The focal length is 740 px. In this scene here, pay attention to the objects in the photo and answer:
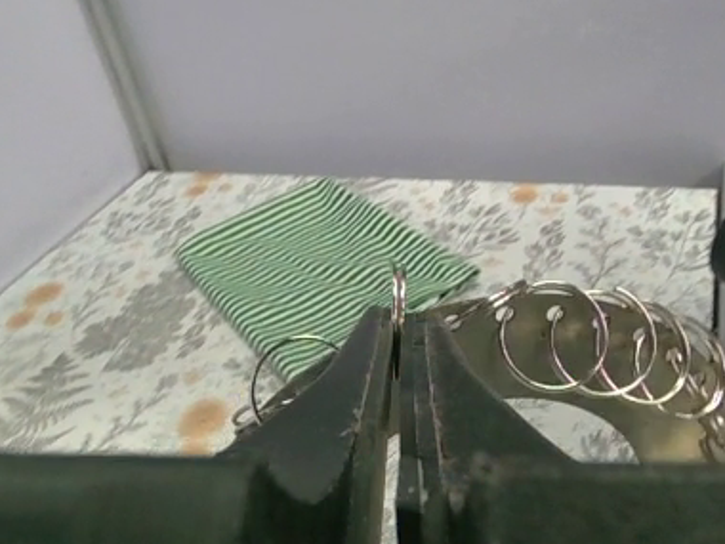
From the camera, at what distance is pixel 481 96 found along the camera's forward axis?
807mm

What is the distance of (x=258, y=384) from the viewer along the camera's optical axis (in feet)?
2.00

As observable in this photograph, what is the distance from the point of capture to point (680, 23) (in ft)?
2.24

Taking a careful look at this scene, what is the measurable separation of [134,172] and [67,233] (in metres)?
0.15

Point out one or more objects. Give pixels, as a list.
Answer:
- keyring (666, 426)

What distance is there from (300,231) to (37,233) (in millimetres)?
335

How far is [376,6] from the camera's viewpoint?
31.23 inches

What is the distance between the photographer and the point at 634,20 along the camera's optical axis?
0.70m

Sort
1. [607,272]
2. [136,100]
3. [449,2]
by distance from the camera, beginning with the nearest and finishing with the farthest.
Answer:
[607,272] → [449,2] → [136,100]

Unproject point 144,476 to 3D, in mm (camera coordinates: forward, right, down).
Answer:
(35, -10, 9)

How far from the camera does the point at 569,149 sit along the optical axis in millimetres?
803

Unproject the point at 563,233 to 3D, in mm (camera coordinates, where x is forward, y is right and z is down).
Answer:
(701, 194, -37)

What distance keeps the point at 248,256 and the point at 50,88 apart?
1.138 feet

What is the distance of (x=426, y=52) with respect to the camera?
2.632 ft

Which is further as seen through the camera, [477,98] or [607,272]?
[477,98]

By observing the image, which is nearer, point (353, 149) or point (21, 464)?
point (21, 464)

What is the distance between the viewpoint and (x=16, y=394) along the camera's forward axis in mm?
669

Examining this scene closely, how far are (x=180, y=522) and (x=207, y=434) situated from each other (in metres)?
0.57
